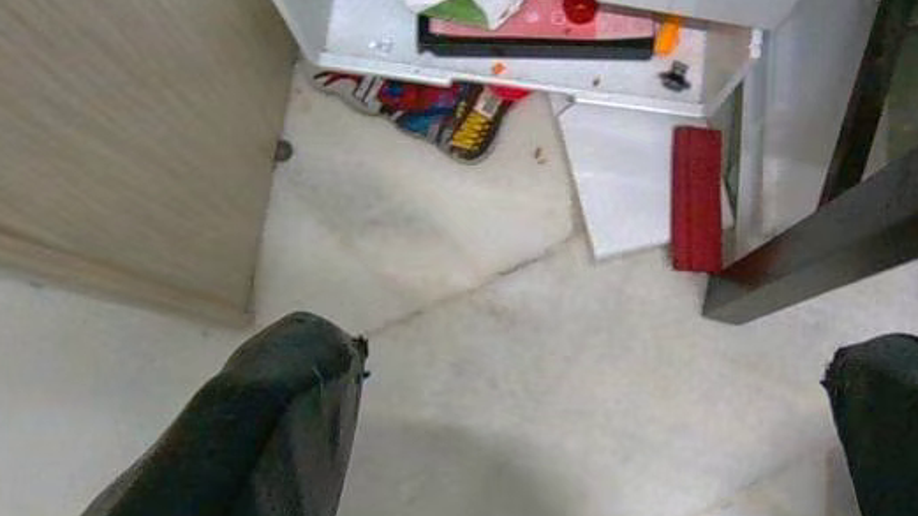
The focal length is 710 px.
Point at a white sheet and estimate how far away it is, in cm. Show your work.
Position in the image: (619, 187)
Edges: (616, 254), (633, 109)
Size in the image = √((633 - 616)² + (254 - 109)²) = 146 px
Actual size ≈ 14.0 cm
Distance from the camera = focal length · actual size / size in the image = 710 · 14.0 / 146 = 68.1 cm
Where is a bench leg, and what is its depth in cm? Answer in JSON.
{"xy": [892, 187], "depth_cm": 38.7}
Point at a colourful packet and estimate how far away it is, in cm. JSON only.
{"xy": [437, 106], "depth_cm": 67.4}
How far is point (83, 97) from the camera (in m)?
0.364
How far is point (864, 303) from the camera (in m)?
0.696
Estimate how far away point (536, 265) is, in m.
0.680
